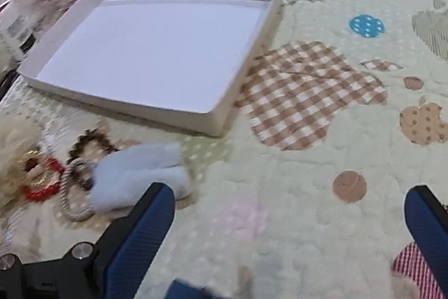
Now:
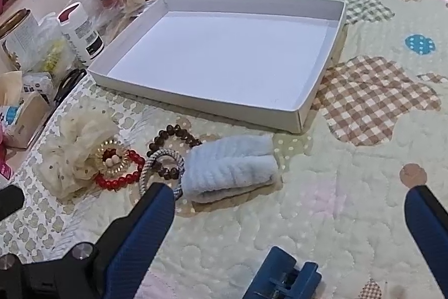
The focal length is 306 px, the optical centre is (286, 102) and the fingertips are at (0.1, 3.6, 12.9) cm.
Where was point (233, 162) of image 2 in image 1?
[138, 175]
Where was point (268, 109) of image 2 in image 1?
[178, 111]
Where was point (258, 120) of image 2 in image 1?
[174, 122]
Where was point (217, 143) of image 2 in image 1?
[127, 152]
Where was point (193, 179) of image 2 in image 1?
[101, 194]
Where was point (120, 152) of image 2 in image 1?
[43, 161]
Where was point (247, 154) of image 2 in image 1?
[154, 166]
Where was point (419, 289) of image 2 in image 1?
out of view
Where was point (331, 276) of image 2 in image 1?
out of view
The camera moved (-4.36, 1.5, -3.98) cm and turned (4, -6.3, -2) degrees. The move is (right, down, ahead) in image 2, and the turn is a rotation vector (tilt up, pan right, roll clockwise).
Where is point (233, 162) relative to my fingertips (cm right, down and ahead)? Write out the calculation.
Match in image 1: (138, 175)
Lens distortion: too large to triangulate
Depth ≈ 24.4 cm
Right of the camera = (x - centre x) * depth / focal length = (233 - 286) * 24.4 / 306 = -4.2 cm
Down from the camera = (y - centre y) * depth / focal length = (162 - 102) * 24.4 / 306 = 4.8 cm
From the fingertips = (right, down, depth) - fingertips = (-4.2, 4.8, 24.4) - (0.1, 3.6, 12.9) = (-4.3, 1.2, 11.5) cm
If I closed now, would that point be between the fingertips? no
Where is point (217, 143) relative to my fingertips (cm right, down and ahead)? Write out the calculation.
Match in image 1: (127, 152)
Lens distortion: too large to triangulate
Depth ≈ 25.9 cm
Right of the camera ≈ -6.0 cm
Down from the camera ≈ 3.6 cm
From the fingertips = (right, down, depth) - fingertips = (-6.0, 3.6, 25.9) - (0.1, 3.6, 12.9) = (-6.1, 0.0, 13.0) cm
If I closed now, would that point be between the fingertips? no
